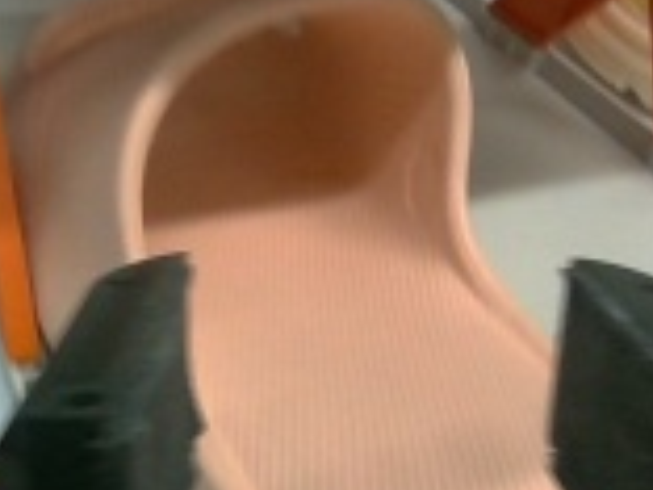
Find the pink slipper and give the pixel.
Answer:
(391,429)

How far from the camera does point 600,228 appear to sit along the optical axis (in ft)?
0.976

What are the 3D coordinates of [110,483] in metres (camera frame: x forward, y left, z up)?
(0.072, 0.018, -0.019)

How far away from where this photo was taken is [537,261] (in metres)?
0.277

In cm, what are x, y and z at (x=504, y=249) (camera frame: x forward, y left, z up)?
(27.9, -5.4, -0.2)

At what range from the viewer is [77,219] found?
183 mm

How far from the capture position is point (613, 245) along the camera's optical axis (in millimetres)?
292

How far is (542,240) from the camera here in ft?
0.938

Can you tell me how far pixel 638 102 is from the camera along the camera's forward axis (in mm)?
366

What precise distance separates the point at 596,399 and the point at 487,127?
24.3cm

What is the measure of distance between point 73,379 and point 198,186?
0.158m

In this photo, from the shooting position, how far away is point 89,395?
0.253 ft

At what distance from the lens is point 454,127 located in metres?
0.238
